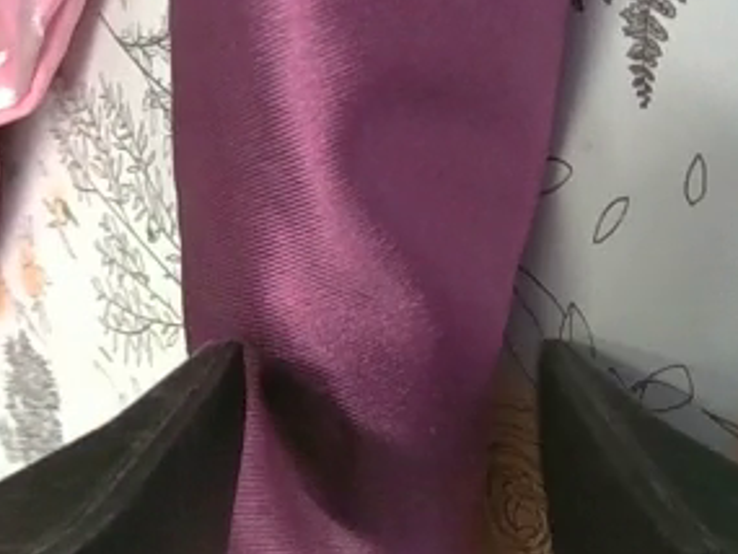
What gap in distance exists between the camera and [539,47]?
5.06 inches

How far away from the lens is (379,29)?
121 mm

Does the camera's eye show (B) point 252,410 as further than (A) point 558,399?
Yes

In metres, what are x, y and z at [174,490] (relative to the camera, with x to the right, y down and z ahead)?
(-0.019, 0.021, 0.103)

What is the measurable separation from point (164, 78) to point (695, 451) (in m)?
0.162

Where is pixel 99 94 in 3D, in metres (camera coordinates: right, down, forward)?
(-0.068, -0.046, 0.256)

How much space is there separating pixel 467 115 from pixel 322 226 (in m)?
0.024

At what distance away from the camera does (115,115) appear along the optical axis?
0.252 meters

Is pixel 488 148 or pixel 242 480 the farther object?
pixel 242 480

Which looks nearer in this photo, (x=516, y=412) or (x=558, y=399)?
(x=558, y=399)

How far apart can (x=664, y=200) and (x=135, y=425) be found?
0.235 feet

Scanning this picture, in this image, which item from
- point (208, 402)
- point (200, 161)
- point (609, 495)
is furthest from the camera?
point (200, 161)

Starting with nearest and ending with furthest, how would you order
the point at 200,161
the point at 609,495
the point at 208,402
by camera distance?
1. the point at 609,495
2. the point at 208,402
3. the point at 200,161

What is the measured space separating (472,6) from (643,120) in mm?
28

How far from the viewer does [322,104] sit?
0.408 ft

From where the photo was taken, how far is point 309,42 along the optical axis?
4.80 inches

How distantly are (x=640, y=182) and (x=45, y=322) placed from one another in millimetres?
236

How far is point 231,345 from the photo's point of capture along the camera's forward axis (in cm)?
14.1

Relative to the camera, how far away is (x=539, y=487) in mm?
162

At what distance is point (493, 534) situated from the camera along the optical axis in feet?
0.569

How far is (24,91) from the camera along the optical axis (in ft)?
0.840

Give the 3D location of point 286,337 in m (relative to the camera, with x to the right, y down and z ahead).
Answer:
(-0.011, 0.008, 0.143)

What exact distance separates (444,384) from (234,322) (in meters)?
0.032
